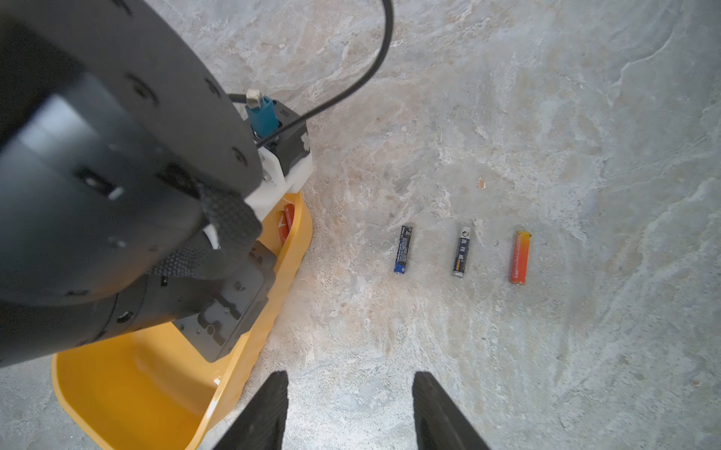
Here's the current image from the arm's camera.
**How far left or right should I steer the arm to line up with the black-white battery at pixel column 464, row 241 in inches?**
right by 4.0 inches

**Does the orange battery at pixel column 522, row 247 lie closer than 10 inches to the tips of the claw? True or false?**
true

